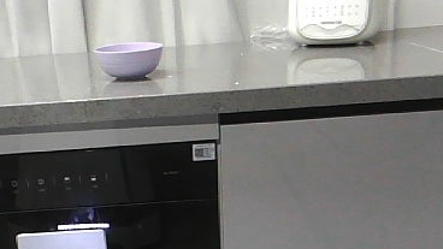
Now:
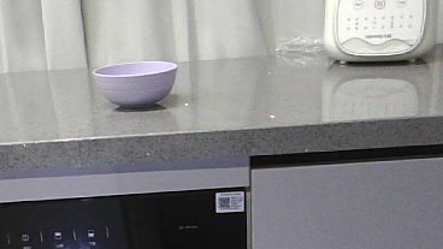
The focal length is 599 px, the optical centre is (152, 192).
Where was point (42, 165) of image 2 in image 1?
[55, 121]
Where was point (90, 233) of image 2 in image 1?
[93, 178]
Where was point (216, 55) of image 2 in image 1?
[198, 41]
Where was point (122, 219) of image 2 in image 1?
[121, 166]
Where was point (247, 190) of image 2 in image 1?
[217, 142]
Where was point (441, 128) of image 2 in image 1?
[366, 90]
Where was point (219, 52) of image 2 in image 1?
[201, 39]
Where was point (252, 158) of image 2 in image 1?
[220, 115]
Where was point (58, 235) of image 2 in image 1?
[67, 179]
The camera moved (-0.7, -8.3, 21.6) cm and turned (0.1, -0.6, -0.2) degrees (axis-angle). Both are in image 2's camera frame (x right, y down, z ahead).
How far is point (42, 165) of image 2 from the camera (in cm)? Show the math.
Match in image 1: (55, 121)
Lens distortion: small
Corrected for the turn = (55, 121) rotated by (-0.1, 0.6, 0.2) degrees = (62, 122)
Disparity in y = 122 - 165 = -43 px
Pixels from centre = 122 - 192 = -70 px
Depth = (focal length · move down - pixels from centre · move ahead) / disparity = (599 · (-8.3) - (-70) · 21.6) / (-43) = (-4971.7 - (-1512)) / (-43) = -3459.7 / (-43) = 80.5 cm
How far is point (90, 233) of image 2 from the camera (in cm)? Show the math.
Match in image 1: (93, 178)
Lens distortion: small
Corrected for the turn = (93, 178) rotated by (-0.1, 0.6, 0.2) degrees = (99, 179)
Disparity in y = 179 - 233 = -54 px
Pixels from centre = 179 - 192 = -13 px
Depth = (focal length · move down - pixels from centre · move ahead) / disparity = (599 · (-8.3) - (-13) · 21.6) / (-54) = (-4971.7 - (-280.8)) / (-54) = -4690.9 / (-54) = 86.9 cm
